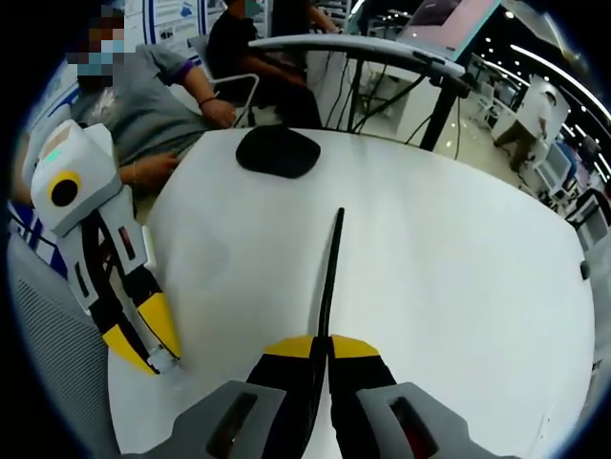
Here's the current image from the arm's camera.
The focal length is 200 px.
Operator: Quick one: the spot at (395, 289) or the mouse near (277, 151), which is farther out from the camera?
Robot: The mouse near (277, 151).
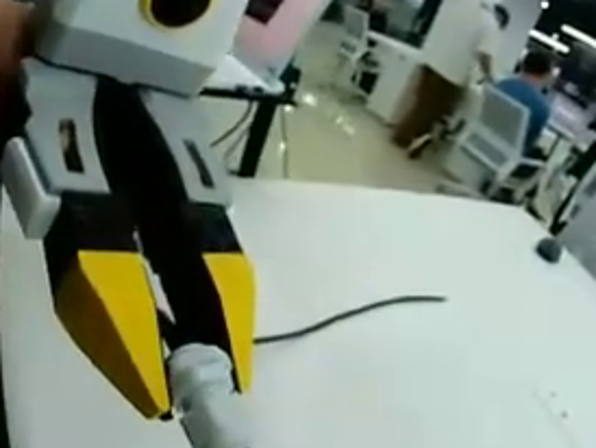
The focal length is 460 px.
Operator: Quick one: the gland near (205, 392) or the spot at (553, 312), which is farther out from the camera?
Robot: The spot at (553, 312).
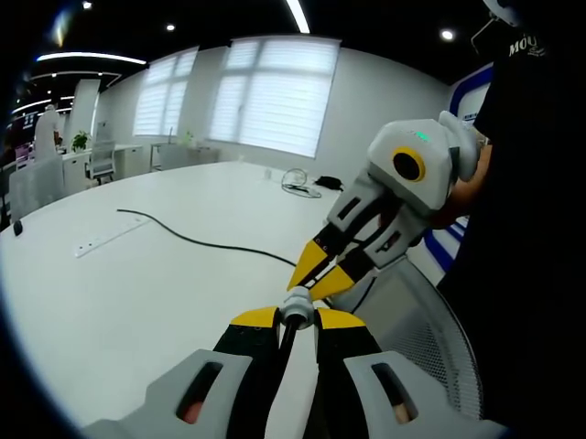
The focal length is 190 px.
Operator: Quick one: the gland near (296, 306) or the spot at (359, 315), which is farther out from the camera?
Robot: The spot at (359, 315).
